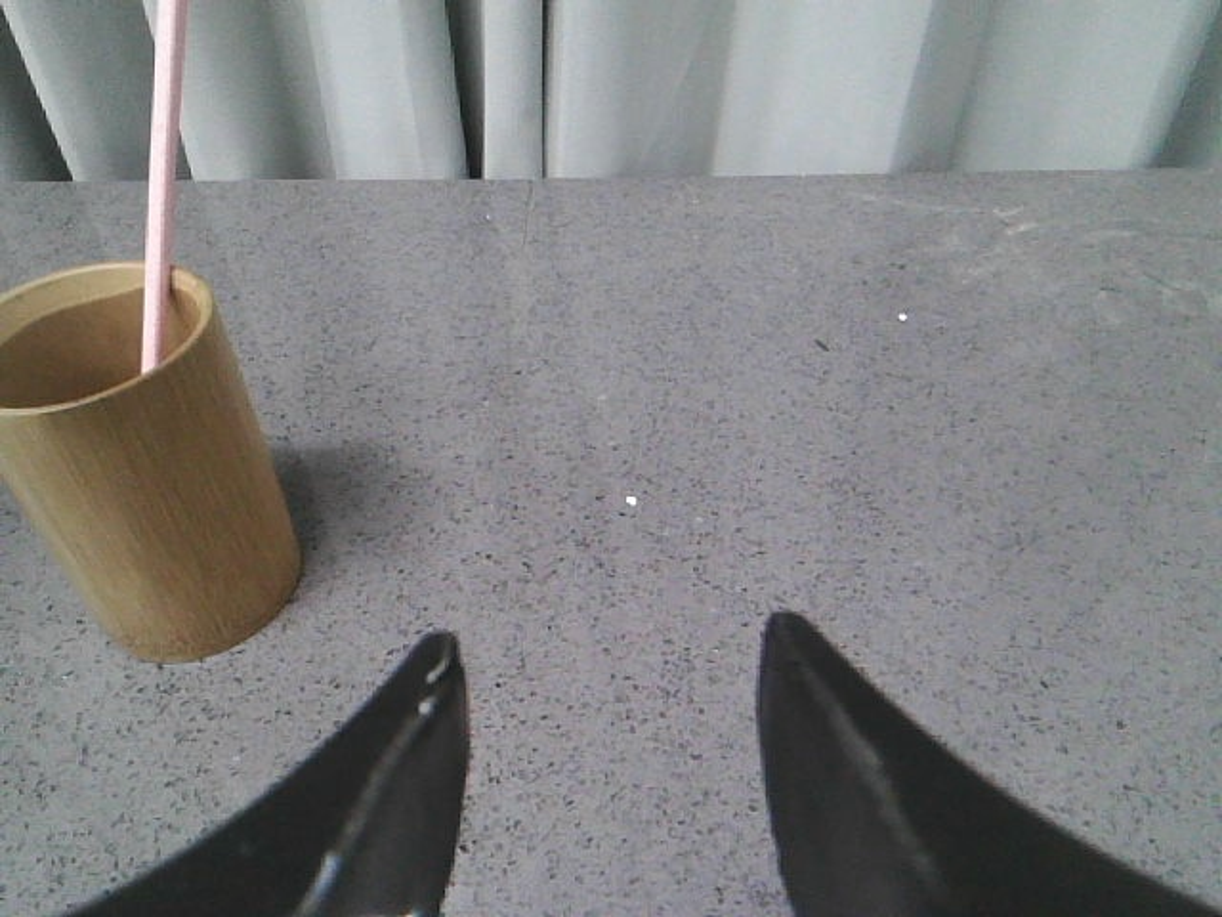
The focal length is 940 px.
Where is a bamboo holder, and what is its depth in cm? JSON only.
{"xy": [142, 476], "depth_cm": 29.5}
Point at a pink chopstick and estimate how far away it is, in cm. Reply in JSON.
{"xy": [159, 272], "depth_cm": 32.1}
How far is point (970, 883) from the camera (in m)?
0.062
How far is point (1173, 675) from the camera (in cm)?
35.2
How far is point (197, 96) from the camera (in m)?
0.614
